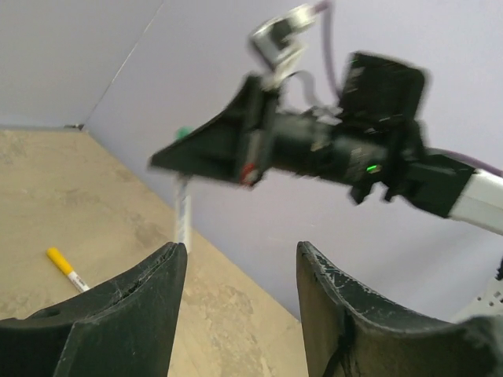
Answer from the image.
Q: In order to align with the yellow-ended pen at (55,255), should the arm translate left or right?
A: left
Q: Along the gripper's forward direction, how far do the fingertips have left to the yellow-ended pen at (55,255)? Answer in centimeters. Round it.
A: 14
